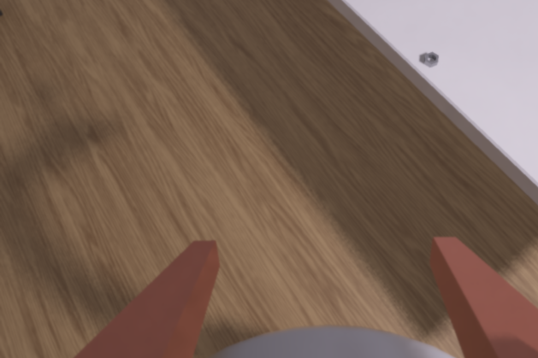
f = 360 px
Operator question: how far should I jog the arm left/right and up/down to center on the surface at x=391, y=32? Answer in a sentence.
The offset is 79 millimetres right and 37 millimetres up.
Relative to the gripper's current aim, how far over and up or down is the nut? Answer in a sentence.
Translate 118 millimetres right and 15 millimetres up.
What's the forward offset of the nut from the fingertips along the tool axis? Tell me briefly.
Still 278 millimetres.
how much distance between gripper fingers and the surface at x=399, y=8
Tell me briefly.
Approximately 343 millimetres.
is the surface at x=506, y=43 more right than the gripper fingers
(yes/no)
yes
